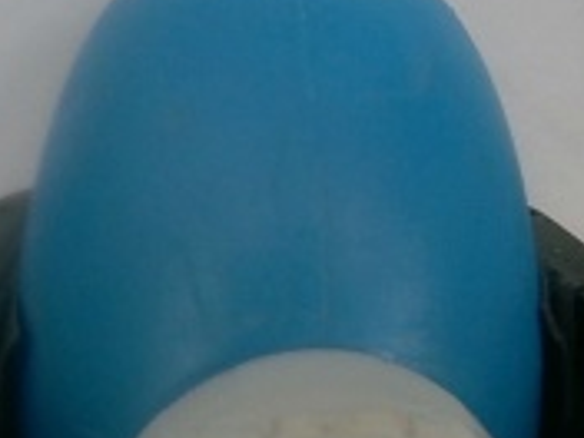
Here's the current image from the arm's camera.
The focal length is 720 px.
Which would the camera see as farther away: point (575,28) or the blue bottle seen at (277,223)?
Point (575,28).
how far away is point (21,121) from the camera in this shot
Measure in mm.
~214 mm.
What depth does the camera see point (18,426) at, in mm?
~80 mm.
